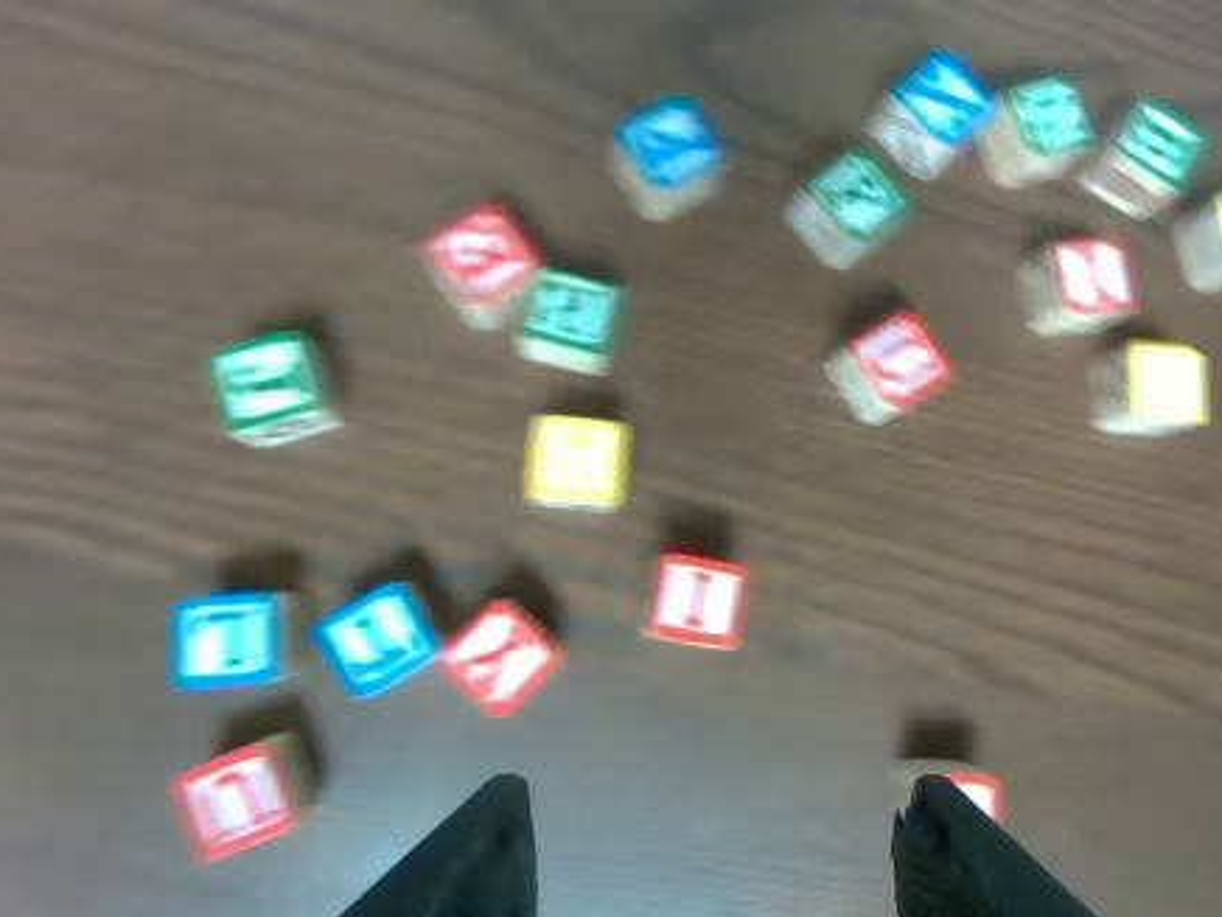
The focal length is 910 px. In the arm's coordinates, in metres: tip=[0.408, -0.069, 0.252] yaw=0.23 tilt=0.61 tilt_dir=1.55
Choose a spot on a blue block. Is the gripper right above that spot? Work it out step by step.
Blue block: pixel (376, 635)
Going straight down, the gripper lands at: (592, 679)
Gap right in the picture ≈ -0.075 m
Gap up in the picture ≈ 0.017 m
Picture right, in the arm's axes = (cos(yaw), sin(yaw)) = (cos(0.23), sin(0.23)) = (0.974, 0.228)
Picture up, in the arm's axes = (-sin(yaw), cos(yaw)) = (-0.228, 0.974)
Move = gap right · picture right + gap up · picture up = -0.075 · (0.974, 0.228) + 0.017 · (-0.228, 0.974) = (-0.077, -0.001) m
Target = tip + move = (0.408, -0.069) + (-0.077, -0.001) = (0.331, -0.070) m
Distance to move = √((-0.077)² + (-0.001)²) = 0.077 m
Lined up (within 0.02 m)? 0.077 ≥ 0.02, so no
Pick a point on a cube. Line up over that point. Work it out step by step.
Cube: pixel (887, 368)
Going straight down, the gripper lands at: (592, 679)
Gap right in the picture ≈ 0.107 m
Gap up in the picture ≈ 0.119 m
Picture right, in the arm's axes = (cos(yaw), sin(yaw)) = (cos(0.23), sin(0.23)) = (0.974, 0.228)
Picture up, in the arm's axes = (-sin(yaw), cos(yaw)) = (-0.228, 0.974)
Move = gap right · picture right + gap up · picture up = 0.107 · (0.974, 0.228) + 0.119 · (-0.228, 0.974) = (0.077, 0.140) m
Target = tip + move = (0.408, -0.069) + (0.077, 0.140) = (0.485, 0.071) m
Distance to move = √(0.077² + 0.140²) = 0.160 m
Lined up before moving (within 0.02 m)? 0.160 ≥ 0.02, so no
